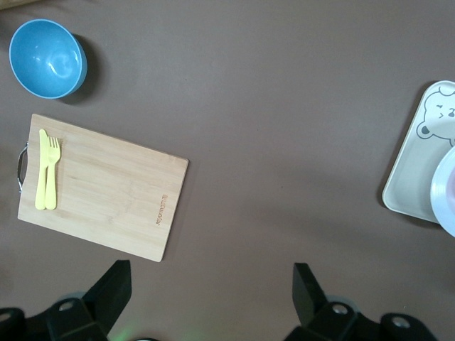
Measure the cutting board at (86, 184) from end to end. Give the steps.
Physical size ≈ 32.6 cm
Endpoints: (27, 166), (174, 211)
Size in pixels = √((174 − 27)² + (211 − 166)²) = 154 px
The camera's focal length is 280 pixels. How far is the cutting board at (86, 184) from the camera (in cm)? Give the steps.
Distance = focal length × physical size ÷ size in pixels = 280 × 32.6 ÷ 154 = 59.3 cm
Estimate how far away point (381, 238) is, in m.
0.59
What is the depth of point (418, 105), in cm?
53.1
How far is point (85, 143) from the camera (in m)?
0.56
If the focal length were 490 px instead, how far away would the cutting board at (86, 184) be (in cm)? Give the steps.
Distance = focal length × physical size ÷ size in pixels = 490 × 32.6 ÷ 154 = 103.7 cm
